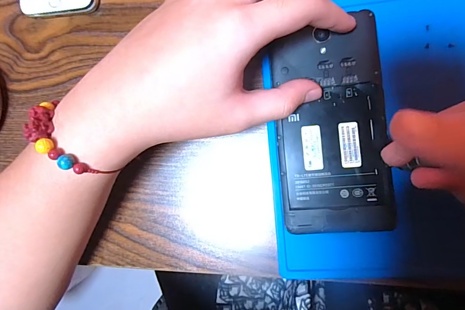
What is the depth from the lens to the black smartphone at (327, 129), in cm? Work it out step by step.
Edges: (320, 28), (342, 231)
Real size parallel to the image plane ≈ 14.0 cm
Size in the image = √((342 − 320)² + (231 − 28)²) = 204 px
Focal length ≈ 310 px
Depth = focal length × real size / size in the image = 310 × 14.0 / 204 = 21.3 cm
